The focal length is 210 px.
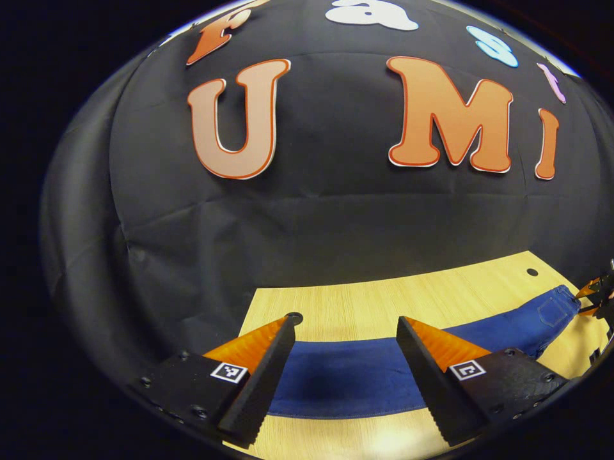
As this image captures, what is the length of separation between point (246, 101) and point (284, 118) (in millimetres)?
91

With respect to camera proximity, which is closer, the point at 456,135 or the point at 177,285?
the point at 456,135

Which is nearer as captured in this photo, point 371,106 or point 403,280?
point 371,106

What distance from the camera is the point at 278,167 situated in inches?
15.07

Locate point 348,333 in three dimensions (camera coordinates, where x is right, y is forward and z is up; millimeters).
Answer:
(81, 388, -256)

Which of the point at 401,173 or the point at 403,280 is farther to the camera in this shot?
the point at 403,280

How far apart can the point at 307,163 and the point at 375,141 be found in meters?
0.139

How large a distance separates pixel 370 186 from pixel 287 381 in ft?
1.520

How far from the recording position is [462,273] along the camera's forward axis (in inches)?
18.23

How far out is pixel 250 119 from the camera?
0.329 m

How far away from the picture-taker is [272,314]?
1.581 ft

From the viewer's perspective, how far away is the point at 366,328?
389 millimetres

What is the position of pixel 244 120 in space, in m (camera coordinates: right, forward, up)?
(-0.135, 0.339, 0.243)

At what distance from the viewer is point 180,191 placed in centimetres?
42.0

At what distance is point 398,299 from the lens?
44.4 cm

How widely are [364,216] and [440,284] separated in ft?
1.026

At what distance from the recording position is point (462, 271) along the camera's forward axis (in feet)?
1.549
